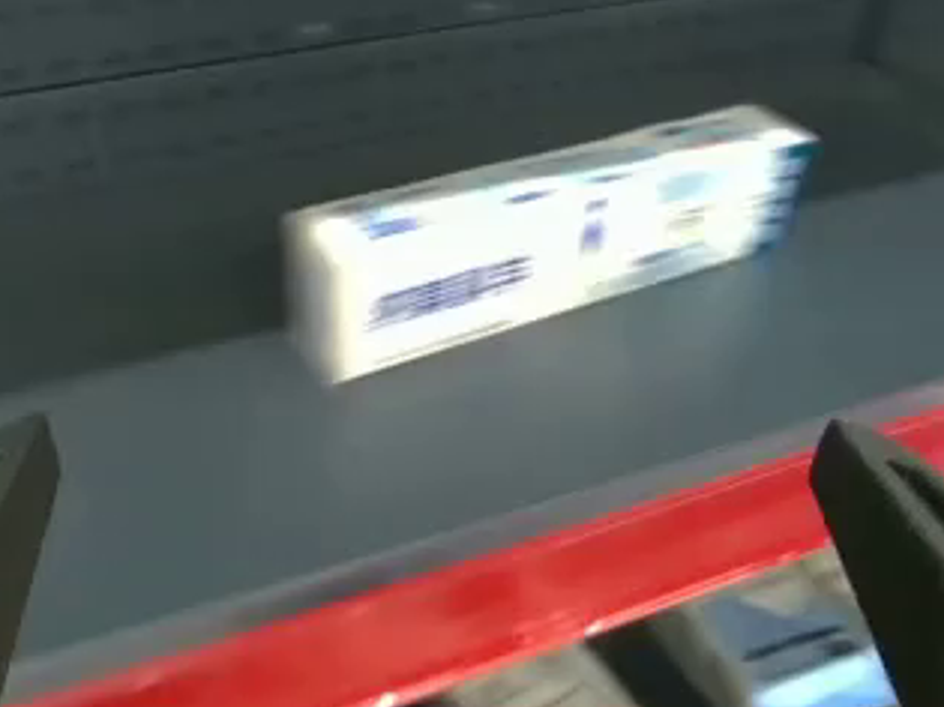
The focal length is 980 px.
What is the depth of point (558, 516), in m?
0.288
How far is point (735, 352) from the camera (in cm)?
34.2
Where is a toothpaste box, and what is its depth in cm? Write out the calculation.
Position in the image: (439, 262)
Endpoints: (534, 157), (570, 306)
Apparent size = √((570 − 534)² + (306 − 157)²) = 153 px
Physical size ≈ 5.5 cm
Depth = focal length × physical size / apparent size = 980 × 5.5 / 153 = 35.2 cm
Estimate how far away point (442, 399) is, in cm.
32.9
